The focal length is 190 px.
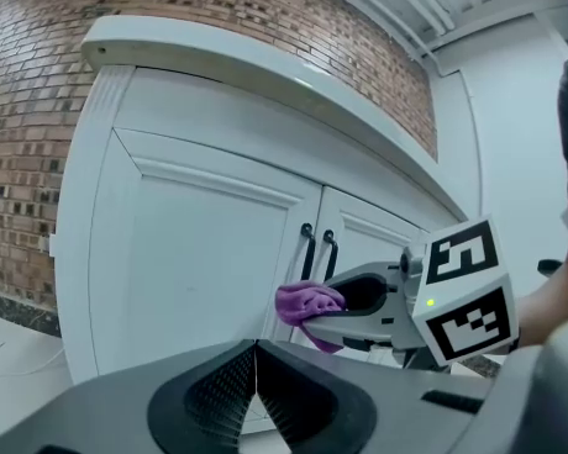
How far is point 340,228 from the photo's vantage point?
29.3cm

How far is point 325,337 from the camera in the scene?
0.171 metres

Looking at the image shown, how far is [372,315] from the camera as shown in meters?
0.150

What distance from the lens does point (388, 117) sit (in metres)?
0.279

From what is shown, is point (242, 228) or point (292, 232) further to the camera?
point (292, 232)

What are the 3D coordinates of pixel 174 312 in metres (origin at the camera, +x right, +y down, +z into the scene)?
(-0.135, 0.106, 0.191)

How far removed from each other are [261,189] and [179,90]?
0.162 metres

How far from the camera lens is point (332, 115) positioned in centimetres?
25.2

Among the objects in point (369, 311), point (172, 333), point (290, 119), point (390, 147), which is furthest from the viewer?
point (390, 147)

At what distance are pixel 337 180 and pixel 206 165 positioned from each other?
0.190 meters

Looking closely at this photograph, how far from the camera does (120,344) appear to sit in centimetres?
15.4

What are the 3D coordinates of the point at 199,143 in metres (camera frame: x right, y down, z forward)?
(-0.095, -0.101, 0.198)

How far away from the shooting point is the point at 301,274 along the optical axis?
0.245 meters

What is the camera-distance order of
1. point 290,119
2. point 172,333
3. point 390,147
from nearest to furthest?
1. point 172,333
2. point 290,119
3. point 390,147

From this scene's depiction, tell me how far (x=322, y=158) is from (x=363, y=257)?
18.2 cm

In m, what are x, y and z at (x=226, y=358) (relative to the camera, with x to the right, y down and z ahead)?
(-0.025, 0.061, 0.071)

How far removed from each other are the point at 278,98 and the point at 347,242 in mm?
237

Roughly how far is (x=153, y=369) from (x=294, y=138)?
278mm

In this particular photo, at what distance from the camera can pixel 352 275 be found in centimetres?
21.2

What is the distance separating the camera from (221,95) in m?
0.206

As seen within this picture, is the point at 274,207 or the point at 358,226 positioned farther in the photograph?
the point at 358,226

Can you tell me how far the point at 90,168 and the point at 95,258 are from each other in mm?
105

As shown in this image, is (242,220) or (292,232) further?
(292,232)
